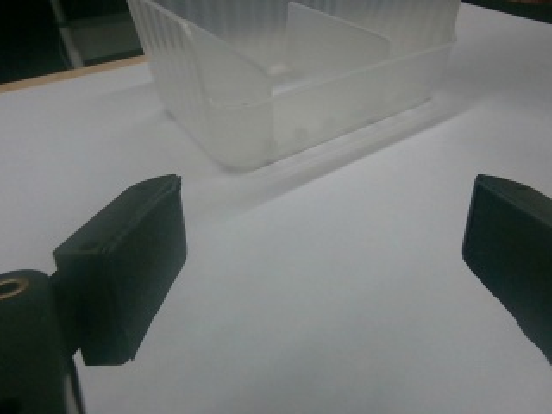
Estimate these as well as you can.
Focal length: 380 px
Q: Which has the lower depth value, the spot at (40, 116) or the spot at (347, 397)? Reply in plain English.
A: In the comparison between the spot at (40, 116) and the spot at (347, 397), the closer to the camera is the spot at (347, 397).
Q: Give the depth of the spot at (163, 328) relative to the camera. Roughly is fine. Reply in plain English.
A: Seen from the camera, the spot at (163, 328) lies at a depth of 0.17 m.
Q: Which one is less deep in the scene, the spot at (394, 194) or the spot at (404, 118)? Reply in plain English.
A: For the spot at (394, 194) versus the spot at (404, 118), closer to the camera is the spot at (394, 194).
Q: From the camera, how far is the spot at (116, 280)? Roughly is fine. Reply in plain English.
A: The spot at (116, 280) appears at a camera distance of 0.07 m.
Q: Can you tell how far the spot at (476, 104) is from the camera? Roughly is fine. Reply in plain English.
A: Looking through the camera, the spot at (476, 104) is about 0.33 m away.
